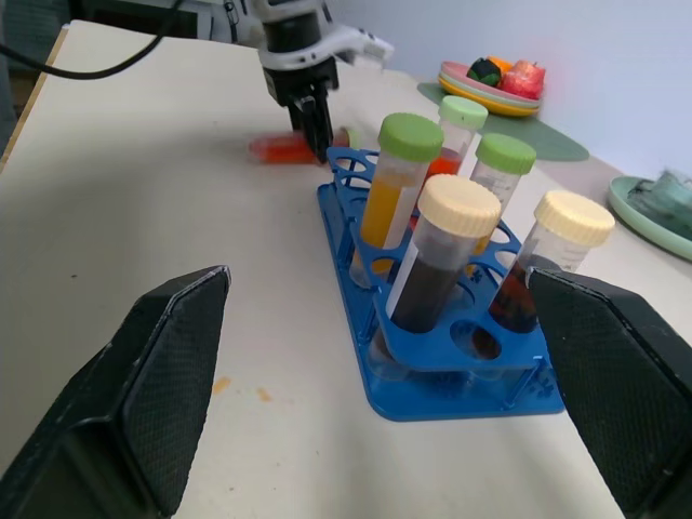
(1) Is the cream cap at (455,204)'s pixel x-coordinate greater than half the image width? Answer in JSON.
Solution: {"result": "yes"}
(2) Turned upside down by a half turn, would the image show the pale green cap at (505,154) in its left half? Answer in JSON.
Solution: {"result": "yes"}
